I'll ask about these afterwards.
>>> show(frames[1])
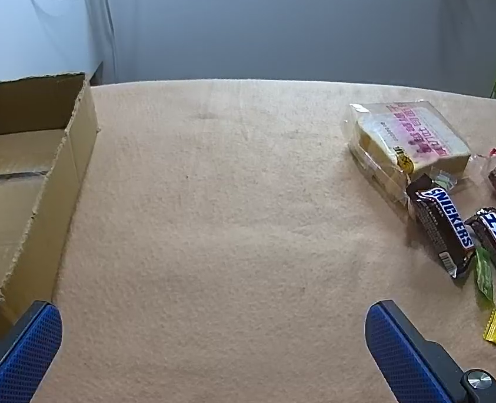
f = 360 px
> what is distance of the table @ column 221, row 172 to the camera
300 millimeters.
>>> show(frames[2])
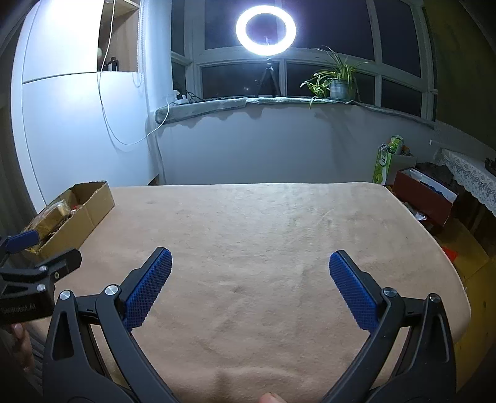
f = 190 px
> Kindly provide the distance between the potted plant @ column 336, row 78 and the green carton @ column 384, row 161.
440 millimeters.
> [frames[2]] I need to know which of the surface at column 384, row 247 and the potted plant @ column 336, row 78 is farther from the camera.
The potted plant @ column 336, row 78.
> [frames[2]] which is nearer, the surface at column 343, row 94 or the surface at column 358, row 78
The surface at column 343, row 94.
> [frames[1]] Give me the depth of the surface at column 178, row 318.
204 millimeters.
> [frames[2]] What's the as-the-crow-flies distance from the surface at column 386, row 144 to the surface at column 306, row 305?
878 millimeters.
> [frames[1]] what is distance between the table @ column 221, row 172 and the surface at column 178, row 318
135 millimeters.
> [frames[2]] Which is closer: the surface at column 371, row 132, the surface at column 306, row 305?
The surface at column 306, row 305.
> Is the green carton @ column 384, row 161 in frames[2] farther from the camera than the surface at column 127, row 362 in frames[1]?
Yes.
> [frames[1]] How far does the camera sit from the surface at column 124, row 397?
167 millimeters.
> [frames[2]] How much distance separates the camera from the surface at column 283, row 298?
190 millimeters.
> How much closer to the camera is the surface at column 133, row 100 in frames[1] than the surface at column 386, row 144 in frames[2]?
328 millimeters.
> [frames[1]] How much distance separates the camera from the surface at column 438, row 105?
404 millimeters.
